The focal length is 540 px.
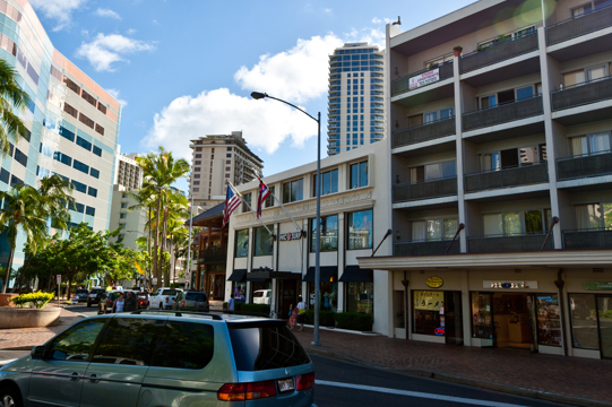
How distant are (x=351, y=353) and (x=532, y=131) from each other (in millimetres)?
13210

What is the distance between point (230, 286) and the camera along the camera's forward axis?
47755 mm

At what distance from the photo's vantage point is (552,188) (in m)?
22.8

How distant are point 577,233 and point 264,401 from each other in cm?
2003

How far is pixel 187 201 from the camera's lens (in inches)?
2115

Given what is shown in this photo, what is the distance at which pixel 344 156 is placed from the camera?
3438cm

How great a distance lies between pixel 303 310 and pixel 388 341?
9642mm

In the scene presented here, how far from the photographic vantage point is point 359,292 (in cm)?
3278

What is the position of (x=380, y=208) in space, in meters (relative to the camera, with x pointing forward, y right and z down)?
(30.94, 4.29, 0.21)

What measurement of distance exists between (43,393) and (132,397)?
1.54 meters

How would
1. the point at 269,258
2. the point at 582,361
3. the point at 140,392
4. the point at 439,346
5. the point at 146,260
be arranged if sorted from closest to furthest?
the point at 140,392 < the point at 582,361 < the point at 439,346 < the point at 269,258 < the point at 146,260

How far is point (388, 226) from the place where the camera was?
98.1ft

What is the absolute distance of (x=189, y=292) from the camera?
38631mm

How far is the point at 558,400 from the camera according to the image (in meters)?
13.0

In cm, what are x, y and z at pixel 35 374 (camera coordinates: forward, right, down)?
(733, -350, 219)

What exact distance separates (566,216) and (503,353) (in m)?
6.26

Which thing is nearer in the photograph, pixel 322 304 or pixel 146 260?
pixel 322 304

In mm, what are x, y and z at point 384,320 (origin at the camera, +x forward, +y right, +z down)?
(30162, 4299, 6282)

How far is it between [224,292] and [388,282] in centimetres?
2582

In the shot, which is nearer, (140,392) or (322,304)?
(140,392)

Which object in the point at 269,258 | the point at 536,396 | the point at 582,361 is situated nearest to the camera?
the point at 536,396

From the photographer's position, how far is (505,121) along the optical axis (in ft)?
82.0

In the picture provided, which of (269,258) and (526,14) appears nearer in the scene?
(526,14)
